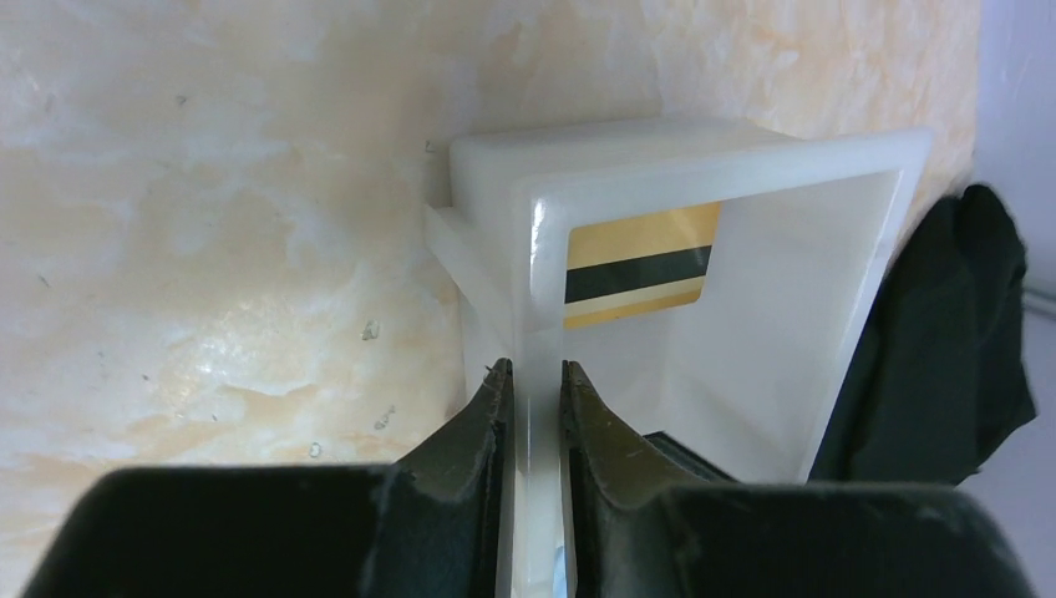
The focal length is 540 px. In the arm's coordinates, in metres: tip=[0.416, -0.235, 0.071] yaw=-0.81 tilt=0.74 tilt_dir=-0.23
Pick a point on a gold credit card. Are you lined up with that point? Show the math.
Gold credit card: pixel (639, 256)
Spot straight below the gripper: (441, 295)
Offset right in the image ≈ 0.051 m
Offset up in the image ≈ 0.017 m
Image right, in the arm's axes = (cos(yaw), sin(yaw)) = (cos(-0.81), sin(-0.81)) = (0.689, -0.724)
Image up, in the arm's axes = (-sin(yaw), cos(yaw)) = (0.724, 0.689)
Move = offset right · image right + offset up · image up = 0.051 · (0.689, -0.724) + 0.017 · (0.724, 0.689) = (0.047, -0.025) m
Goal = tip + move = (0.416, -0.235) + (0.047, -0.025) = (0.463, -0.260) m
Length of the move = √(0.047² + (-0.025)²) = 0.053 m
Lined up (within 0.02 m)? 0.053 ≥ 0.02, so no
